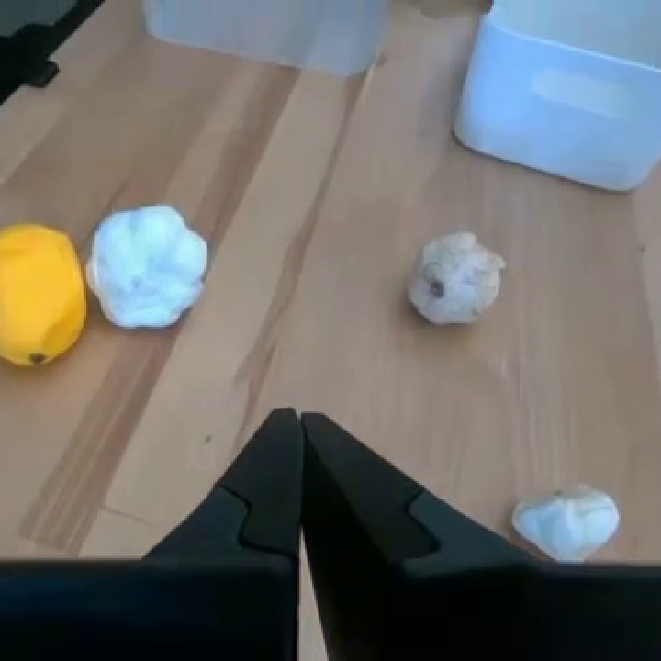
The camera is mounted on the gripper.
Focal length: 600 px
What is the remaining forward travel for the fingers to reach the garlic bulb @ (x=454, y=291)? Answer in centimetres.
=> around 17.5 cm
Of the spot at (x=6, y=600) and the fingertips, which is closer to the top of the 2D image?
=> the fingertips
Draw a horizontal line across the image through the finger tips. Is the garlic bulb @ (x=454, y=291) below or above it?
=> above
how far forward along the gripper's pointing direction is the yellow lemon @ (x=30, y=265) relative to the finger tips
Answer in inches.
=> around 6.2 in
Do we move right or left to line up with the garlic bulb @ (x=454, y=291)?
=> right
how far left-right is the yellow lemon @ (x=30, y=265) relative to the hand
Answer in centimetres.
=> 10.6 cm to the left
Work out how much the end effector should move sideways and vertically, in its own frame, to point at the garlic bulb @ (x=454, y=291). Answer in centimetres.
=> 8.6 cm to the right / 2.4 cm down
